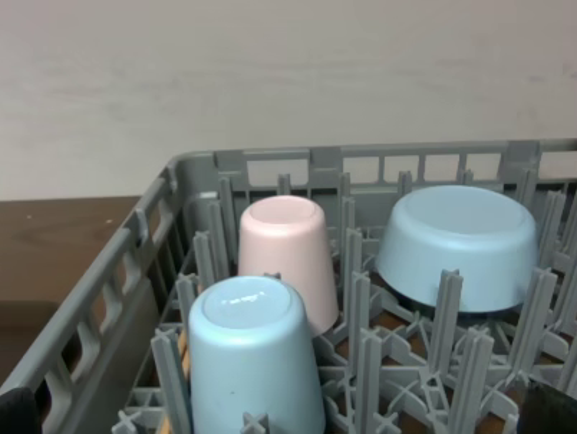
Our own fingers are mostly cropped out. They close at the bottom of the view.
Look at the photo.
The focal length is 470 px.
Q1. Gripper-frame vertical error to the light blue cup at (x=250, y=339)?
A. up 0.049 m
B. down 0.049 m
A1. B

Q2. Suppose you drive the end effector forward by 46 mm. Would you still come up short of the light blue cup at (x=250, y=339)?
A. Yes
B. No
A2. A

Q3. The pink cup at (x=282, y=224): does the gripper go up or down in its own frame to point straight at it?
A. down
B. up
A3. A

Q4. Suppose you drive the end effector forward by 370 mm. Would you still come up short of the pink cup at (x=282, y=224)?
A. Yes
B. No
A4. B

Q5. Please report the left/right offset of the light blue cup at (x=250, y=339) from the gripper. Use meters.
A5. left 0.015 m

